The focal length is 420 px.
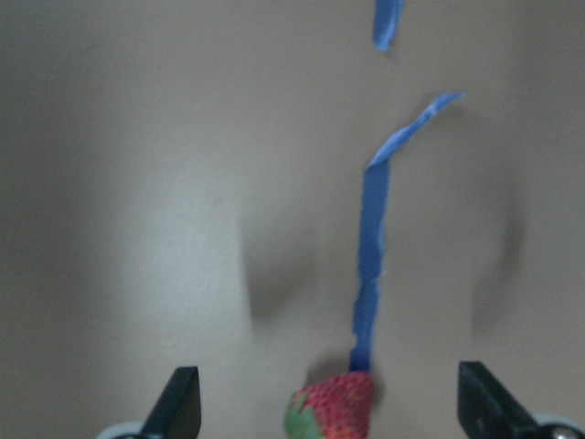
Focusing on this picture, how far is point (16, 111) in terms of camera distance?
0.168 metres

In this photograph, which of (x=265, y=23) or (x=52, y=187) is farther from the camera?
(x=52, y=187)

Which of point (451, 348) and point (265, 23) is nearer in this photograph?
point (265, 23)

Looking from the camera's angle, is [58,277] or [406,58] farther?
[58,277]

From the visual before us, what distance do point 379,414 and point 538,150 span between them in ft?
0.410

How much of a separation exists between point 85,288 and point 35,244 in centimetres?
2.8

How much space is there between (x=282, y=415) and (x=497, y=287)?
0.348 feet

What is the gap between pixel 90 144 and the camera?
0.552ft

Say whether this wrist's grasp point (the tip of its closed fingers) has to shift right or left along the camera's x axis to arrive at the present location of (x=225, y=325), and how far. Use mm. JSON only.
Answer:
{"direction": "left", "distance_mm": 41}

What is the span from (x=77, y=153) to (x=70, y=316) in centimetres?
7.2

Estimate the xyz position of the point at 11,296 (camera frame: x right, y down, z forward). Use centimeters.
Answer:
(-12.4, 3.3, 18.6)

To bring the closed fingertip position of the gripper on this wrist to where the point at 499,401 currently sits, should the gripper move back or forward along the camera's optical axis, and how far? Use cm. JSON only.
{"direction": "back", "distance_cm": 4.3}

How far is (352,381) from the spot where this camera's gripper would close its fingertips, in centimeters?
1.7

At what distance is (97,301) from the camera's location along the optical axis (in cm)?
18.3

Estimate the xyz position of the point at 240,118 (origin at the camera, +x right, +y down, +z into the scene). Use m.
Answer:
(-0.020, -0.039, 0.161)

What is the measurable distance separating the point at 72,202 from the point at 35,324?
0.198 ft

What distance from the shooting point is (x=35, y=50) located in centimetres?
16.2

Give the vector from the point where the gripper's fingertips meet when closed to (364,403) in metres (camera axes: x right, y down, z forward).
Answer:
(0.016, 0.014, 0.007)

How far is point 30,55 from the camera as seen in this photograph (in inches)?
6.40

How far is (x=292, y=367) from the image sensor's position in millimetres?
182

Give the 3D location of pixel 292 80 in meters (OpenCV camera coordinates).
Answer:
(0.000, -0.052, 0.157)

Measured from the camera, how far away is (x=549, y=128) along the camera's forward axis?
0.153 meters

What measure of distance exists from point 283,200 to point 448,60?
78mm

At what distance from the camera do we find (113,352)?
18.8 centimetres

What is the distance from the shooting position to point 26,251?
18.1 cm
